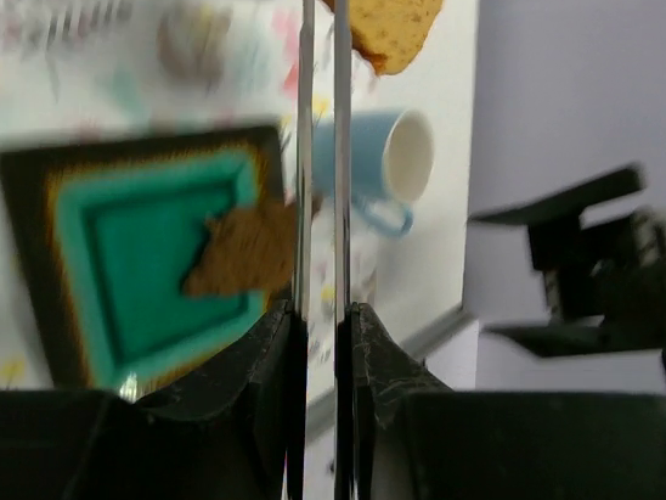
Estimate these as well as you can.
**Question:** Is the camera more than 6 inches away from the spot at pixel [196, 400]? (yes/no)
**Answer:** no

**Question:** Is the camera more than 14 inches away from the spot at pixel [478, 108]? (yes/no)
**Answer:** yes

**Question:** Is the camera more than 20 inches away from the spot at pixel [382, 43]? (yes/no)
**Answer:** no

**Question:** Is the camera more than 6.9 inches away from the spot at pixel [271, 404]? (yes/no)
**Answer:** no

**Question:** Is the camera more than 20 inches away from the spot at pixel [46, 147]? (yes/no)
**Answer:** no

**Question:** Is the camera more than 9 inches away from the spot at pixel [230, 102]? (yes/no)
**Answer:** yes

